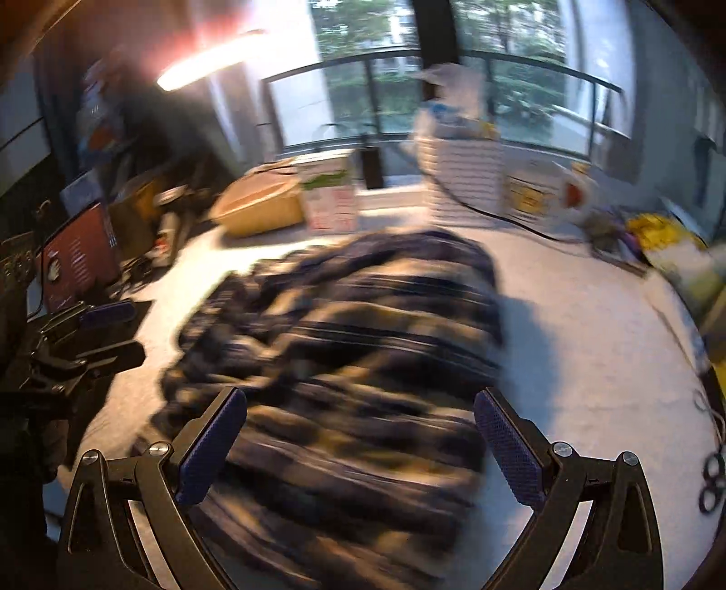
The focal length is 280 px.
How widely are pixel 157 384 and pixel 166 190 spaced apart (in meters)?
0.323

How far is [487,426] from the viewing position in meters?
0.094

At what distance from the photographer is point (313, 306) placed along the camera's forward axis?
0.184 meters

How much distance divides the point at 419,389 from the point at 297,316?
0.304ft

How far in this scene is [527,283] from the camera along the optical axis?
24.1 cm

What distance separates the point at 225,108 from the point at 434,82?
185.9 cm

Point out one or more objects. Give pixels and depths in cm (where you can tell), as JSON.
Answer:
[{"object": "pants", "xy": [363, 317], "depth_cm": 15.8}, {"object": "red-lit screen", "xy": [76, 258]}]

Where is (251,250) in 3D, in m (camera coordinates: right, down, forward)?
(-0.155, -0.085, 0.364)

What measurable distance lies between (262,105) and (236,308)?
2.045 m

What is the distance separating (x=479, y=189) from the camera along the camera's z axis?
0.285 metres

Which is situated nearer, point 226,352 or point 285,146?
point 226,352

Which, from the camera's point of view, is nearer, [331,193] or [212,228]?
[331,193]

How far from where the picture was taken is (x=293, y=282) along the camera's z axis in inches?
8.26

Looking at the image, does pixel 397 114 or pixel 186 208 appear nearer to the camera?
pixel 186 208

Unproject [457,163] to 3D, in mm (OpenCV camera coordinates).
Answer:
(108, -166, 270)

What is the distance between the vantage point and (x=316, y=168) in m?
0.297

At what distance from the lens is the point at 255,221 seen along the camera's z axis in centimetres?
36.1

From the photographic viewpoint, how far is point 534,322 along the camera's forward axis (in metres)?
0.208
